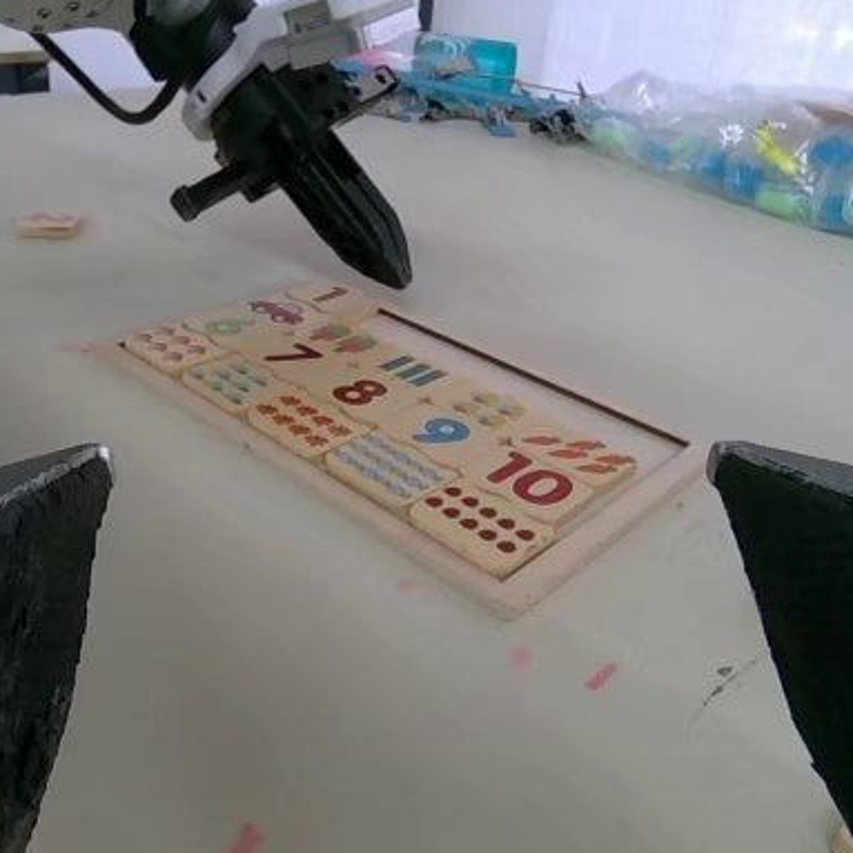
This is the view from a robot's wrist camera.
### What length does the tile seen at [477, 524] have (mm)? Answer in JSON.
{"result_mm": 36}

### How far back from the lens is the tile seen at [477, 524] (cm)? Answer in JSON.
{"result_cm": 25.3}

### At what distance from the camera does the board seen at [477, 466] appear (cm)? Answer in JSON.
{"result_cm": 28.0}

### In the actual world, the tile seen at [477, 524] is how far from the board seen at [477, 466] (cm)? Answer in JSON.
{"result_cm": 3.1}

